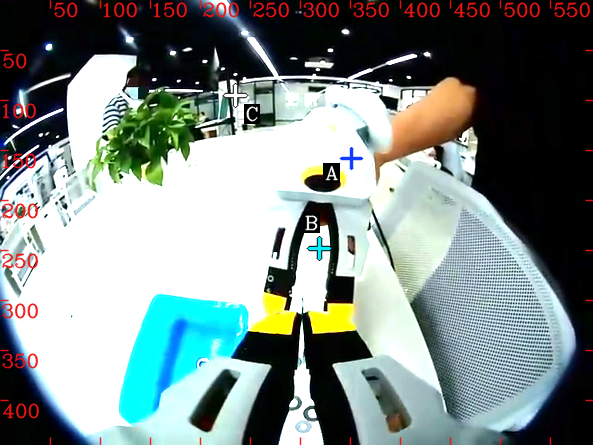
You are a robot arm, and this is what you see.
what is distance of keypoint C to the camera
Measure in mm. 5039 mm
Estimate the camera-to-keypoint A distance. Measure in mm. 104 mm
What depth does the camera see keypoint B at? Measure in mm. 330 mm
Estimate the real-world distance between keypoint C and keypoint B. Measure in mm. 6611 mm
